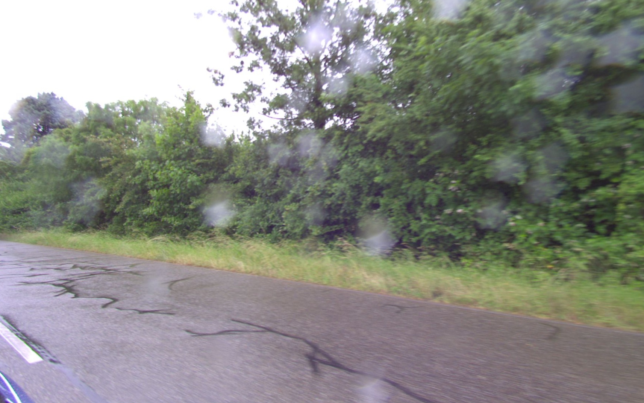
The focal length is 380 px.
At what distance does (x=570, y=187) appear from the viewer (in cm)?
722

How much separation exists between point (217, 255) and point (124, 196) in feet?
29.7

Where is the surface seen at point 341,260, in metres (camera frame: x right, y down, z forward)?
(0.44, 1.33, 8.70)

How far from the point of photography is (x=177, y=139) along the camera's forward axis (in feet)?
50.6

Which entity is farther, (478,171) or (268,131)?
(268,131)

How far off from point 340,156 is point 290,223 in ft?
7.88

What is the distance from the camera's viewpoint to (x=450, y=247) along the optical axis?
8841 mm

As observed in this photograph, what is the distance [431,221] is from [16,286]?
8874 mm

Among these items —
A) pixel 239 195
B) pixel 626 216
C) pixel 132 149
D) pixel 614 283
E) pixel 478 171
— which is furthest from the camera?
pixel 132 149

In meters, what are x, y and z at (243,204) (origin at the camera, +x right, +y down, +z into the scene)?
(-2.93, 0.11, 13.91)

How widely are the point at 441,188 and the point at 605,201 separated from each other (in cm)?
291

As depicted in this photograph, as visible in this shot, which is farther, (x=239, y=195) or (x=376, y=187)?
(x=239, y=195)

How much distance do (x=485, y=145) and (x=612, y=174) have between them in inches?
91.6

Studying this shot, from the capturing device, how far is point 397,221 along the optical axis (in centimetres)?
915

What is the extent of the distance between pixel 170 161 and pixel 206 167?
2.89 m

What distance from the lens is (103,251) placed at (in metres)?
13.8

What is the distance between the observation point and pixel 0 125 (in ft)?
108

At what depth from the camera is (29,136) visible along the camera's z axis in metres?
33.3

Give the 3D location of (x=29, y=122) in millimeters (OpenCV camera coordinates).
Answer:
(-26963, -7078, 33825)

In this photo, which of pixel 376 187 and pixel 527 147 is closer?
pixel 527 147

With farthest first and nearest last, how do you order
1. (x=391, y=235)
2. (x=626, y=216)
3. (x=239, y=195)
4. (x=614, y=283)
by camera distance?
(x=239, y=195), (x=391, y=235), (x=626, y=216), (x=614, y=283)

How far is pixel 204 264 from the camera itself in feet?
33.0

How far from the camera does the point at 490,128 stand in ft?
26.7
